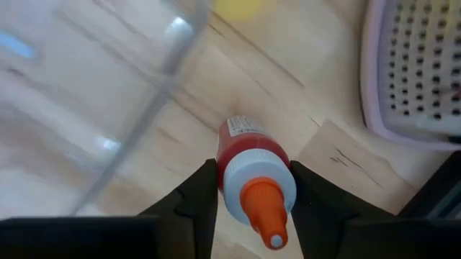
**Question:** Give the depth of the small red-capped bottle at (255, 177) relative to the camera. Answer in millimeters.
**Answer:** About 82 mm.

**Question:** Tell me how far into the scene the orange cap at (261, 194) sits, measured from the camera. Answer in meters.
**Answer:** It's about 0.075 m away.

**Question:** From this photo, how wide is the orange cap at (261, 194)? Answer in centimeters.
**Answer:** Around 1.1 cm across.

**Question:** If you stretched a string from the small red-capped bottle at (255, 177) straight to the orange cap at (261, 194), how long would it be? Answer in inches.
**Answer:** Roughly 0.3 in in a straight line.

